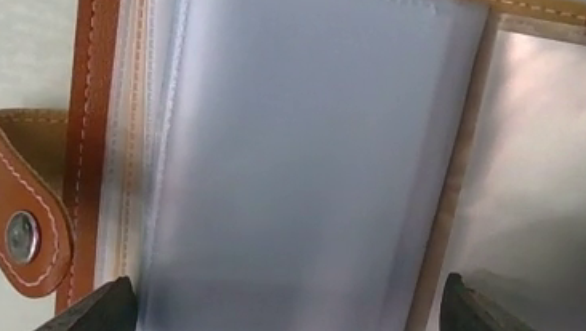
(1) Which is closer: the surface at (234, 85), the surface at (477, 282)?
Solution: Between the surface at (234, 85) and the surface at (477, 282), the one that comes first in depth is the surface at (234, 85).
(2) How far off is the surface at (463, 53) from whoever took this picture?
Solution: From the viewpoint of this photo, the surface at (463, 53) is 13.7 centimeters away.
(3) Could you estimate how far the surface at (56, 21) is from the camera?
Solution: The range from the camera to the surface at (56, 21) is 14.6 centimeters.
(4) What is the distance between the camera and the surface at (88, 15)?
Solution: The distance between the lens and the surface at (88, 15) is 14.5 centimeters.
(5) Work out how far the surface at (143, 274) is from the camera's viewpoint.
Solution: Measured from the camera, the surface at (143, 274) is 14.8 centimeters away.
